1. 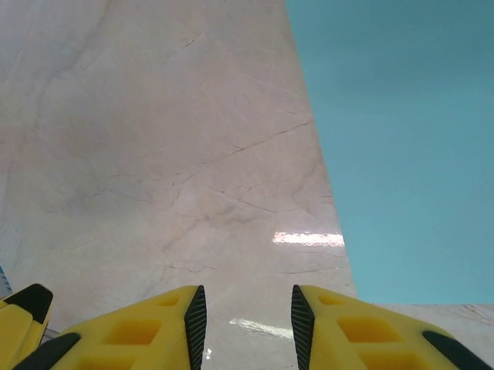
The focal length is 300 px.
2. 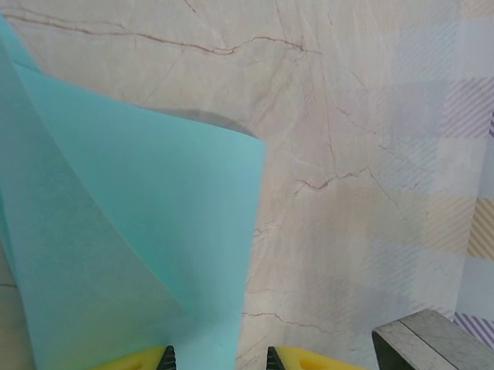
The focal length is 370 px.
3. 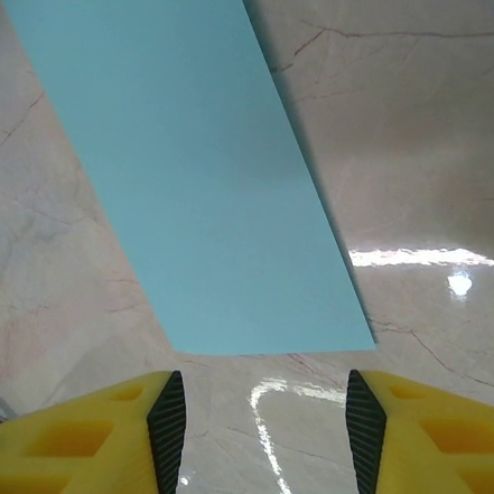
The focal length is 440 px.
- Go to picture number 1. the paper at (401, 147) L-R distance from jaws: right by 8 cm
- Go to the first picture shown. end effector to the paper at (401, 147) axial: 9 cm
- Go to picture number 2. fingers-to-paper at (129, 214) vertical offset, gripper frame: up by 4 cm
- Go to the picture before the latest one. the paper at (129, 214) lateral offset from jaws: left by 2 cm
